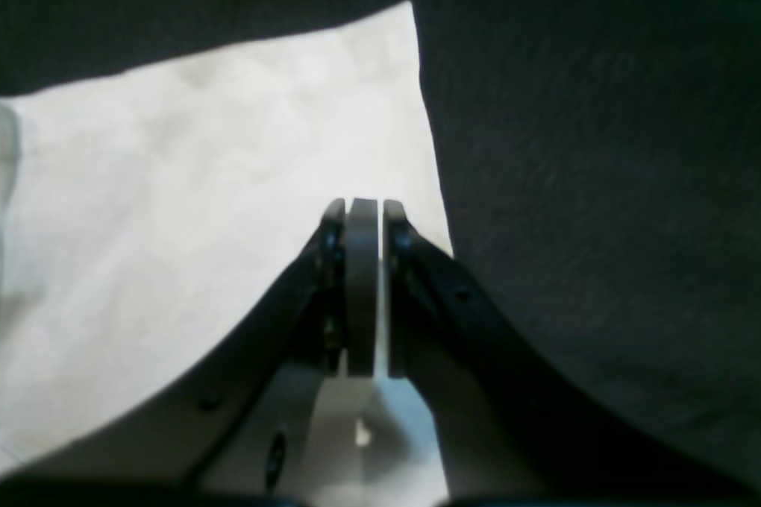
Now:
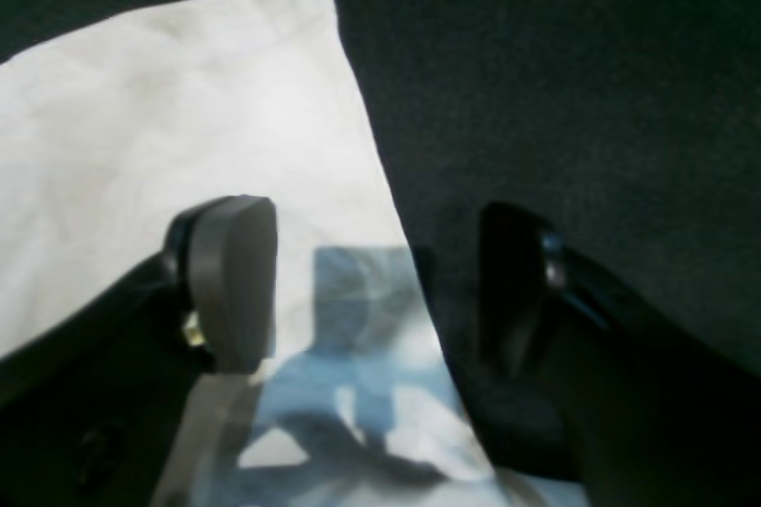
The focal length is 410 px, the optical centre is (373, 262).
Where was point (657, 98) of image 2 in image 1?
[700, 162]
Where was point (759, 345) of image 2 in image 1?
out of view
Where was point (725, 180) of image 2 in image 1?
[757, 244]
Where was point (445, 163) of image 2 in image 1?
[497, 202]
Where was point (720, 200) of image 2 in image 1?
[750, 262]
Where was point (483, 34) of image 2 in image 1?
[545, 89]
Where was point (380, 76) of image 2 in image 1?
[446, 118]
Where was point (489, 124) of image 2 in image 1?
[541, 171]
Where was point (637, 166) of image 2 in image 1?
[675, 223]
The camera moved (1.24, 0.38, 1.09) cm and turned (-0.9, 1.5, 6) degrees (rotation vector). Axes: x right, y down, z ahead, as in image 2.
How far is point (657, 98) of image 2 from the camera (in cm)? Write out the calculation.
Same point in image 1: (700, 162)
Lens distortion: small
Without the rotation = (700, 162) rotated by (0.9, -1.5, -6) degrees = (672, 125)
Disparity in y = 125 - 98 = 27 px
Pixels from centre = 125 - 262 = -137 px
Depth = (focal length * move down - pixels from centre * move ahead) / disparity = (410 * 0.38 - (-137) * 1.09) / 27 = (155.8 - (-149.33)) / 27 = 305.13 / 27 = 11.3 cm
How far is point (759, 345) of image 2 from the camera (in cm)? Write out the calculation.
Same point in image 1: out of view, so can't triangulate
Estimated depth ≈ 12.6 cm
